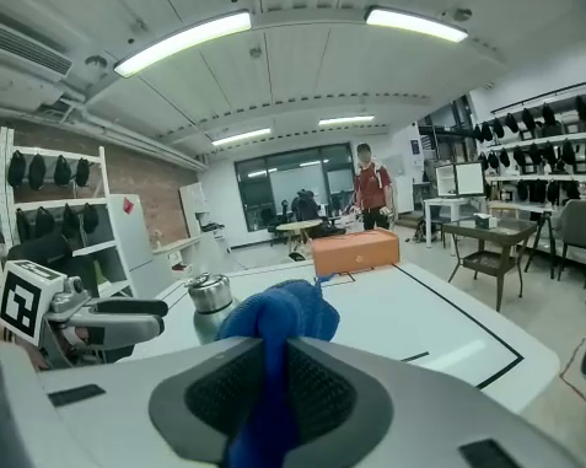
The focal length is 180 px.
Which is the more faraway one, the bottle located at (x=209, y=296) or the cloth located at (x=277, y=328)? the bottle
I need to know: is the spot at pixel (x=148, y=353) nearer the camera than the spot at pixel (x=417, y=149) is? yes
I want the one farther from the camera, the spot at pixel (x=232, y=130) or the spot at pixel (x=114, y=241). the spot at pixel (x=232, y=130)
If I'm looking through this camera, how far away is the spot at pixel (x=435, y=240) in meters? 3.01 meters
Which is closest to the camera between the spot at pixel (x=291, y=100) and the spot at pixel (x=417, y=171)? the spot at pixel (x=291, y=100)
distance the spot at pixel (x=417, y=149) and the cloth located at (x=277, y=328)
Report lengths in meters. 6.63 meters
